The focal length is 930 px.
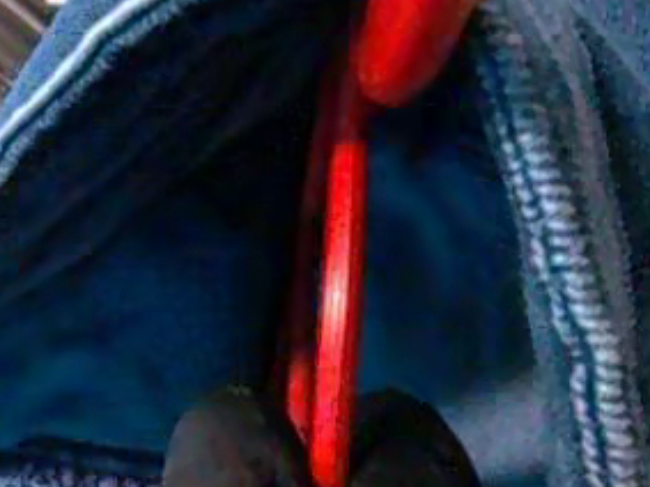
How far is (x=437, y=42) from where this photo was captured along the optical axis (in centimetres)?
6.6

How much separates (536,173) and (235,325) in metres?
0.07

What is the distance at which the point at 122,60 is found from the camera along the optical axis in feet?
0.27

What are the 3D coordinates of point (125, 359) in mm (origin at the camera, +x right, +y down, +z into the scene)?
(-29, 17, 130)

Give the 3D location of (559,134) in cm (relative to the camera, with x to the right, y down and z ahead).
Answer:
(1.6, -0.7, 6.8)

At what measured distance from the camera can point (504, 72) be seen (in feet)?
0.22

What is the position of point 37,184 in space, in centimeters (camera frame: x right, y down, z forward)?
(-2.9, -0.6, 9.4)

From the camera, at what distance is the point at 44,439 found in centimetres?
14.1

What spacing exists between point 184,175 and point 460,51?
50mm

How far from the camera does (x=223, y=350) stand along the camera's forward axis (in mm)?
127

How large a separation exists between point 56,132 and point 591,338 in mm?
51

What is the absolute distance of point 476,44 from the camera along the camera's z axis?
0.07m

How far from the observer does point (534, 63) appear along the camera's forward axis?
0.07 m

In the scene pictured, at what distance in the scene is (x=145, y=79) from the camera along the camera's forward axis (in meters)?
0.09

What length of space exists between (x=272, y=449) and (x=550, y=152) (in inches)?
1.22

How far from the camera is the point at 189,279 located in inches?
4.81
